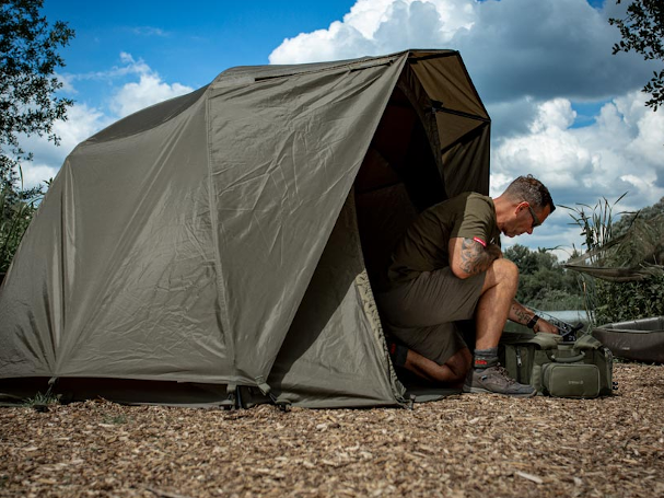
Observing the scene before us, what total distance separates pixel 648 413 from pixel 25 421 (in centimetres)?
360

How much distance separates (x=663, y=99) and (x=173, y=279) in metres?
4.11

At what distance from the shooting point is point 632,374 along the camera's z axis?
18.0 ft

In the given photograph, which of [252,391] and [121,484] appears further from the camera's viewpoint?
[252,391]

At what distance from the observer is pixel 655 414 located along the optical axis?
3760 millimetres

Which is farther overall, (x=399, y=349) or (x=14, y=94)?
(x=14, y=94)

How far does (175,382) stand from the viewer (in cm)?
401

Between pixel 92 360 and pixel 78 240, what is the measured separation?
3.01 ft

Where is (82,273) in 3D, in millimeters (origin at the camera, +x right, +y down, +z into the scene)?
(-1647, 158, 4336)

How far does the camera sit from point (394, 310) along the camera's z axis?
4.54 meters

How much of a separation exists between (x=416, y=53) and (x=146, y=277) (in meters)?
2.29

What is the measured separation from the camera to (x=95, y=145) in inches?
193

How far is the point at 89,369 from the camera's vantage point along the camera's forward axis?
13.2 ft

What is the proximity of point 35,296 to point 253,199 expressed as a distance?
1700mm

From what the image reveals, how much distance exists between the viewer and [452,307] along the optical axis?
14.4 feet

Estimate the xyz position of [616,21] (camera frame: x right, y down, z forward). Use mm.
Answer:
(2472, -1978, 5497)

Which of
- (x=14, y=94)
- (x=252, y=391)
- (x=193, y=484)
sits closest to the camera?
(x=193, y=484)

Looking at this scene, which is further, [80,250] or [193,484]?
[80,250]

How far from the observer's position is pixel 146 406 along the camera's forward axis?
3.98 meters

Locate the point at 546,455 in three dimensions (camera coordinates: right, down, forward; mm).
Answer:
(958, 923, 2864)

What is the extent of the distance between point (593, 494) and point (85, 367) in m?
2.98

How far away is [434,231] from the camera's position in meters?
4.49

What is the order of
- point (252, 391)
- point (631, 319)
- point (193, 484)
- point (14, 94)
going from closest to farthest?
point (193, 484)
point (252, 391)
point (631, 319)
point (14, 94)
